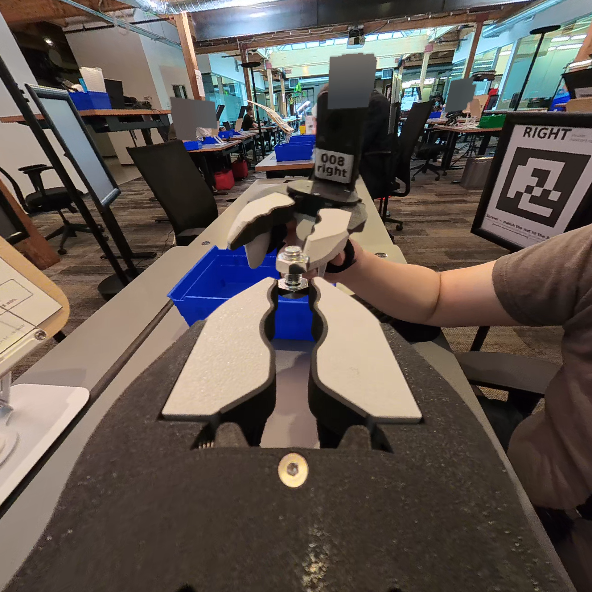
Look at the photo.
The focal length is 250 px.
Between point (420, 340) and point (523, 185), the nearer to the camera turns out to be point (420, 340).
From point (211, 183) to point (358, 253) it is 475 cm.
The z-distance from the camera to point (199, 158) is 400 cm.
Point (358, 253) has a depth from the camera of 33 cm.
